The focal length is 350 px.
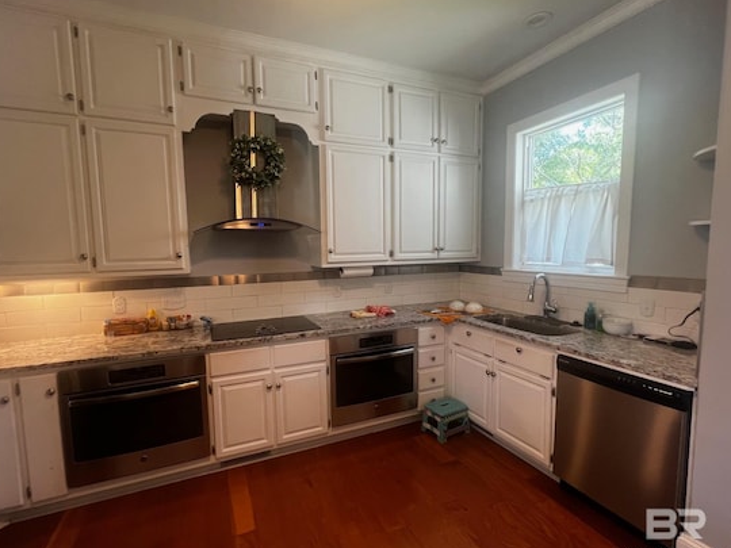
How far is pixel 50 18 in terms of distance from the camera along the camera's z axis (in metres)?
1.92

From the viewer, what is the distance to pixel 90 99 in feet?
6.65

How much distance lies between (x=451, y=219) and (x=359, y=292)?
1.08 m

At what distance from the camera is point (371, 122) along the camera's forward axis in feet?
9.29

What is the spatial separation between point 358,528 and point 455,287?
2.42 m

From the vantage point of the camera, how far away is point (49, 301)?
7.24 feet

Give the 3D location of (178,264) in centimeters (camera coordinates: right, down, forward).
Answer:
(-127, -6, 231)

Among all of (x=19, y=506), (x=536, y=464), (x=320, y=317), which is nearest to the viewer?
(x=19, y=506)

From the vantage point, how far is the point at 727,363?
146cm

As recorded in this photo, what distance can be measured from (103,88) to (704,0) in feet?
11.1

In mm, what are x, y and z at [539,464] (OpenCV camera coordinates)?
(1125, 1245, 2338)

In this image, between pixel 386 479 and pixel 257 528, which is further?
pixel 386 479

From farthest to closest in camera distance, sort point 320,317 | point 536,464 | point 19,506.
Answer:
point 320,317 → point 536,464 → point 19,506

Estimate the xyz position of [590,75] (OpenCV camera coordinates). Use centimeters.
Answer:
(153, -136, 247)

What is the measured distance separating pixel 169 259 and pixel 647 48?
324 cm

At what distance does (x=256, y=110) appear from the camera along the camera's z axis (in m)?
2.45

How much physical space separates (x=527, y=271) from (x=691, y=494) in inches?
67.7

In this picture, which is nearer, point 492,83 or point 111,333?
point 111,333

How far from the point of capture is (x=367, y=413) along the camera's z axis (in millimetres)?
2700

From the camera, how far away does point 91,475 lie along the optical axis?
1.93 metres

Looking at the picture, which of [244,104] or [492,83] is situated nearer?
[244,104]

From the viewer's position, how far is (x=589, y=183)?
260 centimetres

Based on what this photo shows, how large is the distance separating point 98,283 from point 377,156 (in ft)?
7.37
